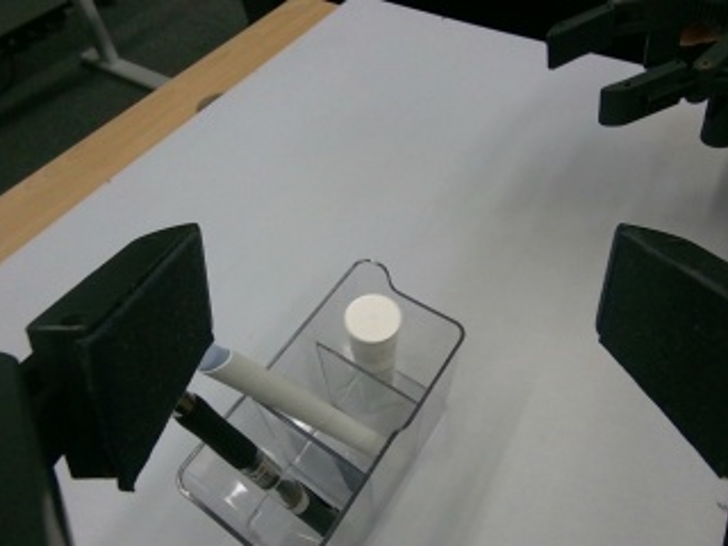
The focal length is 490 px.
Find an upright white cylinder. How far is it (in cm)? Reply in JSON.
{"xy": [374, 331], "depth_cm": 22.8}
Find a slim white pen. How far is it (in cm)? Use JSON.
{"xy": [287, 399], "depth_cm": 20.4}
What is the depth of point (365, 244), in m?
0.377
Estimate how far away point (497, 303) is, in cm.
34.2
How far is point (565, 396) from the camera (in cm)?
30.0
